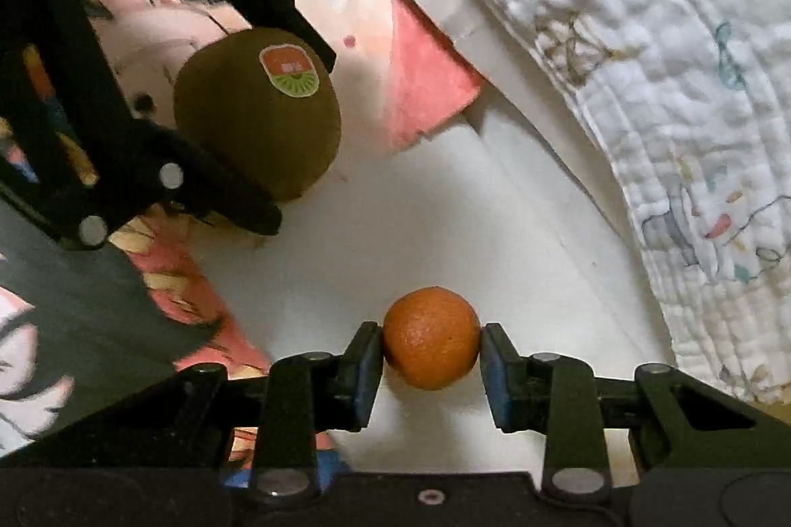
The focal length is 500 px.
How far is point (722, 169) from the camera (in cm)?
14.6
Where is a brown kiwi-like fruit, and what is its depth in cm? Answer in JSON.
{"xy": [255, 97], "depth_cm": 14.2}
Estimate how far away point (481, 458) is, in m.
0.179
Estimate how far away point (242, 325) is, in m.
0.161
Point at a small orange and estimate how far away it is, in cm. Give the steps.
Pixel: (431, 327)
Endpoints: (431, 287), (431, 389)
Span in the image = 389 - 287 = 102 px
Real span ≈ 3.1 cm
Distance = focal length · real span / span in the image = 500 · 3.1 / 102 = 15.2 cm
